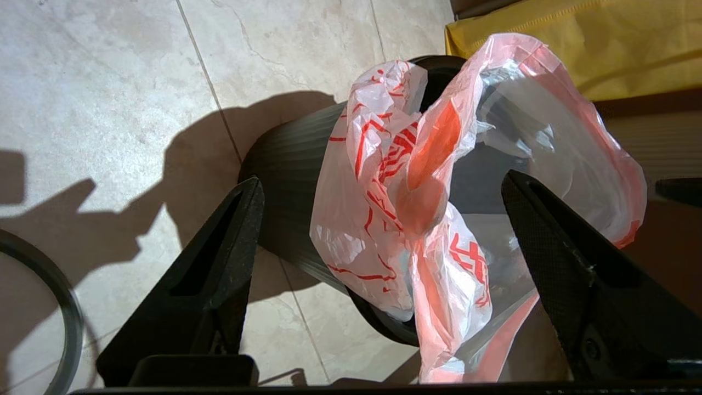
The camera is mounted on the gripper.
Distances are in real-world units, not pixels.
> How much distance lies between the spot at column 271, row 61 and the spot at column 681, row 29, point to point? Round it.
Straight line: 59 centimeters.
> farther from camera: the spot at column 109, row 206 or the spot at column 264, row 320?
That's the spot at column 264, row 320.
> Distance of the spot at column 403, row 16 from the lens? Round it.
I'd say 63 centimeters.
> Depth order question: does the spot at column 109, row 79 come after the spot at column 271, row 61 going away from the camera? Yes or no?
no
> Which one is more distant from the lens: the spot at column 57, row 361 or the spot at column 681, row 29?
It's the spot at column 681, row 29.
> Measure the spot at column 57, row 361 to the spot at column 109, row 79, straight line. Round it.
roughly 30 centimeters
